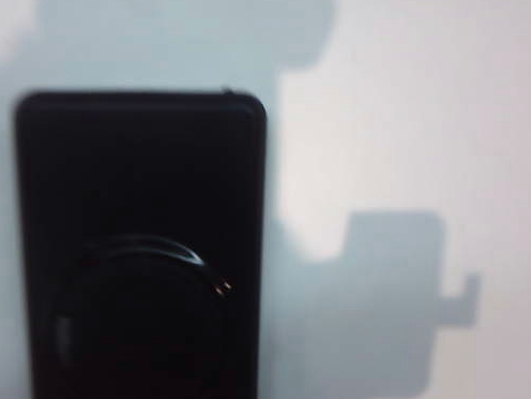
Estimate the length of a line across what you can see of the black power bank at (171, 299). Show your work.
Real size ≈ 6.7 cm
Edge pixels: (27, 299), (258, 299)
Size in pixels = 258 - 27 = 231 px
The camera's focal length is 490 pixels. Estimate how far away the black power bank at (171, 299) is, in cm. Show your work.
Distance from the camera = focal length × real size / size in pixels = 490 × 6.7 / 231 = 14.2 cm
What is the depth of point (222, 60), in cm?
14.4
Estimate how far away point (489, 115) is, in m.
0.149
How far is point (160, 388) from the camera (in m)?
0.145
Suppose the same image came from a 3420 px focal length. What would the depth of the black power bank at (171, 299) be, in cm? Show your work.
Distance from the camera = focal length × real size / size in pixels = 3420 × 6.7 / 231 = 99.2 cm
